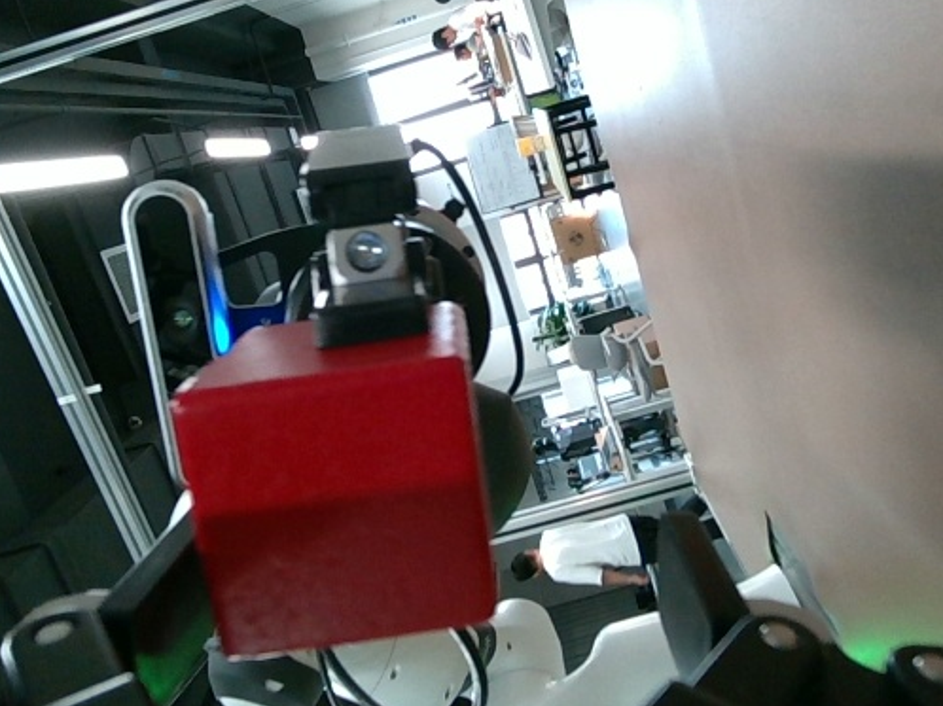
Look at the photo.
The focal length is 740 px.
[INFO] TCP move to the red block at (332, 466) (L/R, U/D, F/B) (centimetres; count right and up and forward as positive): (-1.9, 2.8, -3.2)
